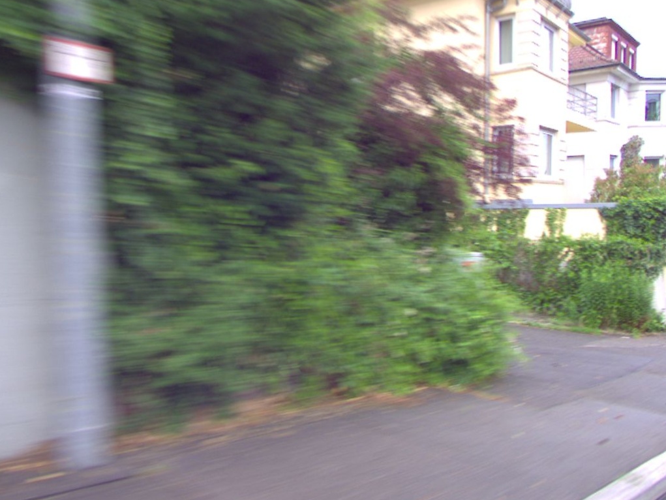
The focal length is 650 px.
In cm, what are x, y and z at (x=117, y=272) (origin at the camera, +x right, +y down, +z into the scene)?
(-141, 14, 411)

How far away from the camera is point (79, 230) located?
11.5 ft

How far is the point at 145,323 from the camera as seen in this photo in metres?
4.13

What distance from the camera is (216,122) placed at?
4.58 metres

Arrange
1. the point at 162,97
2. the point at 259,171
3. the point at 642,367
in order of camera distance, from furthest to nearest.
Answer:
the point at 642,367 > the point at 259,171 > the point at 162,97

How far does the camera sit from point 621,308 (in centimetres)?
1396

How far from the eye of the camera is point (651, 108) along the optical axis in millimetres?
33260

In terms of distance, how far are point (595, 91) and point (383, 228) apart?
985 inches

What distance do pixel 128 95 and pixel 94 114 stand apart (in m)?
0.23

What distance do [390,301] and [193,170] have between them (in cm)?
313

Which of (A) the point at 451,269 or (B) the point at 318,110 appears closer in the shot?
(B) the point at 318,110

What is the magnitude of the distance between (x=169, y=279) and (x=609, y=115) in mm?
29240

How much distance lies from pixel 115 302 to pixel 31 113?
4.20 ft

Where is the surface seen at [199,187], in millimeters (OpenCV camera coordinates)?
(-997, -452, 4753)

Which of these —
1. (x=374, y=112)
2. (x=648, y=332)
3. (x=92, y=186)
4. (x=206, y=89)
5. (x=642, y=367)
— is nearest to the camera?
(x=92, y=186)

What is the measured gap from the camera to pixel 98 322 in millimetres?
3638

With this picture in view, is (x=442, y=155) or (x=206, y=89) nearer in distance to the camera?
(x=206, y=89)

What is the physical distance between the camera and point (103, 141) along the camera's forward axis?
390cm

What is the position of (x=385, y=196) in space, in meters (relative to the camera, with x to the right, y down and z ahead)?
(0.62, -0.64, 8.19)

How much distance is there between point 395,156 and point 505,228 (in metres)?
8.54

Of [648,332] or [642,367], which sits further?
[648,332]

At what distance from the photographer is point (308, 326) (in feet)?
17.7

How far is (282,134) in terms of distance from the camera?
5.02 m
